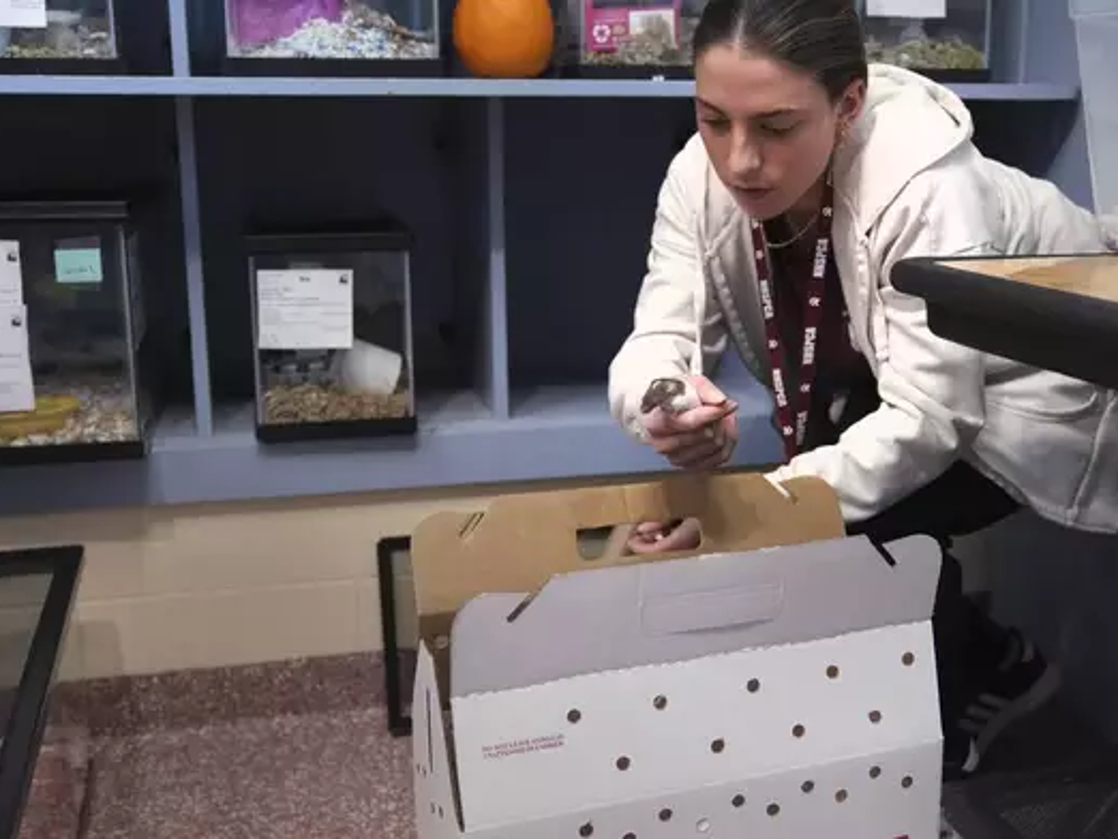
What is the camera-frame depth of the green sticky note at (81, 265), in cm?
147.4
